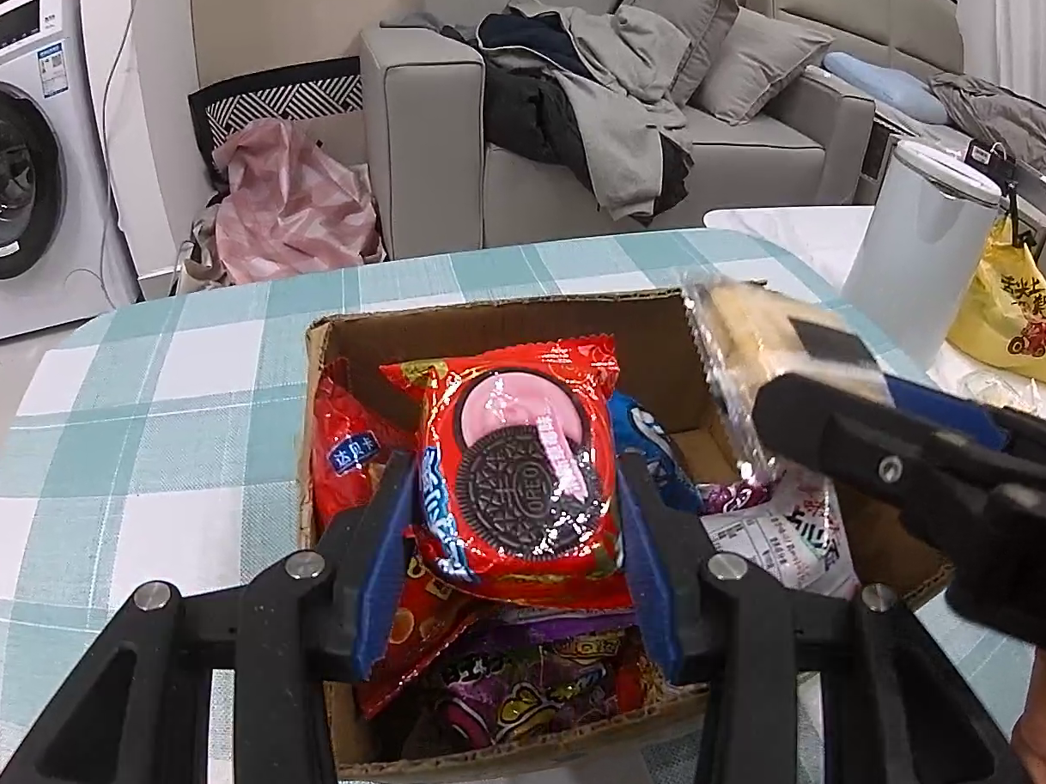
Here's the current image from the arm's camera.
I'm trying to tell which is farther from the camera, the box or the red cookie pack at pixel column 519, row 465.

box

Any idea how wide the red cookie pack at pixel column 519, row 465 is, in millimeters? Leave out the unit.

44

